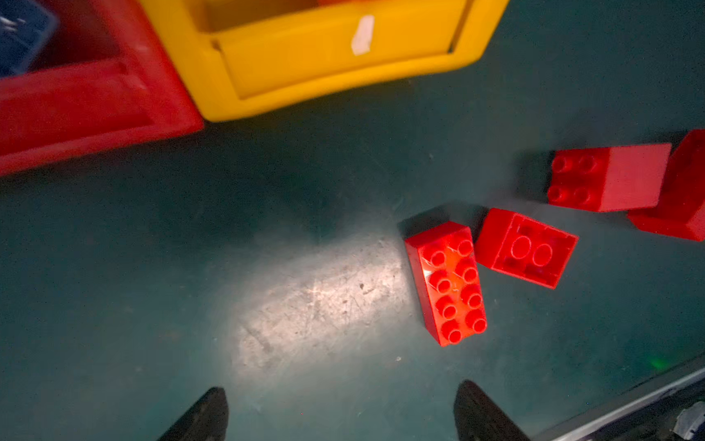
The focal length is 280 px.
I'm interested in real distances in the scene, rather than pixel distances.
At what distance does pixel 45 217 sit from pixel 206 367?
0.11 meters

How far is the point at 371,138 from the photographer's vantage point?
0.504 ft

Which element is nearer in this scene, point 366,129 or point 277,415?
point 366,129

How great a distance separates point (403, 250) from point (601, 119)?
147mm

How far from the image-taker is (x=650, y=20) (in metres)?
0.18

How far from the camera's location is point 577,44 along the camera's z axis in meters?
0.17

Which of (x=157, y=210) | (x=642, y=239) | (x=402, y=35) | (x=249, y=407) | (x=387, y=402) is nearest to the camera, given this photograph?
(x=402, y=35)

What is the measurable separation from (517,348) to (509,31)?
19.6 centimetres

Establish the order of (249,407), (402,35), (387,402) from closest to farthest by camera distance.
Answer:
(402,35), (249,407), (387,402)

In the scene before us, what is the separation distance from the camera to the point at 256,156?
0.466ft

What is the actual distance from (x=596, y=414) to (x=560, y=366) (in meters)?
0.07

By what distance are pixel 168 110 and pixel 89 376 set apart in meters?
0.15

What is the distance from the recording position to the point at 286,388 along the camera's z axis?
0.565 feet

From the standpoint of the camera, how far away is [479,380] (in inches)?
8.15

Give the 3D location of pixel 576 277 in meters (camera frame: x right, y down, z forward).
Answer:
(0.162, 0.039, 0.207)

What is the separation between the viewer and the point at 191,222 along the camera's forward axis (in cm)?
14.0

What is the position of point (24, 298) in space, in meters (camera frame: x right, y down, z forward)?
(-0.168, 0.037, 0.129)

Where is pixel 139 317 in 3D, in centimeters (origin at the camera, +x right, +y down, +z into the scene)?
(-11.9, 5.0, 14.3)

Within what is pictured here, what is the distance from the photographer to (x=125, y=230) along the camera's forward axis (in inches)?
5.28

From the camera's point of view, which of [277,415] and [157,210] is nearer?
[157,210]

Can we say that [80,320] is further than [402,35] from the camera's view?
Yes

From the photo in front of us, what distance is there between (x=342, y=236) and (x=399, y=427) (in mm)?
146

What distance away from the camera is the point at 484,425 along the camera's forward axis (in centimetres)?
7.3
